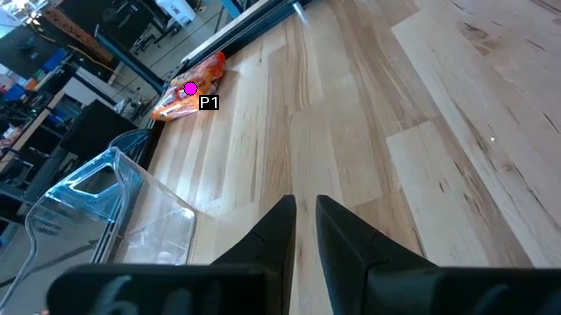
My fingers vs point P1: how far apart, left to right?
Left: 165 millimeters.
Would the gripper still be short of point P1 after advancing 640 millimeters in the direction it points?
No.
